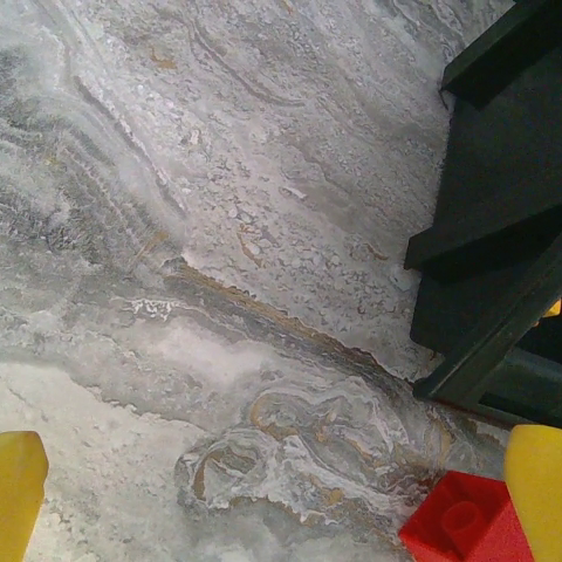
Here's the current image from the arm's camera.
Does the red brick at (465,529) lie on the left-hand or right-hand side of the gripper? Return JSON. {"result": "right"}
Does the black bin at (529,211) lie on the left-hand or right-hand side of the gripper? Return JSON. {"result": "right"}
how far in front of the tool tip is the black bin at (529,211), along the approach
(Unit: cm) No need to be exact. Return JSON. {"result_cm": 5}
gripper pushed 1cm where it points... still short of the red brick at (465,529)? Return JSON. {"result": true}
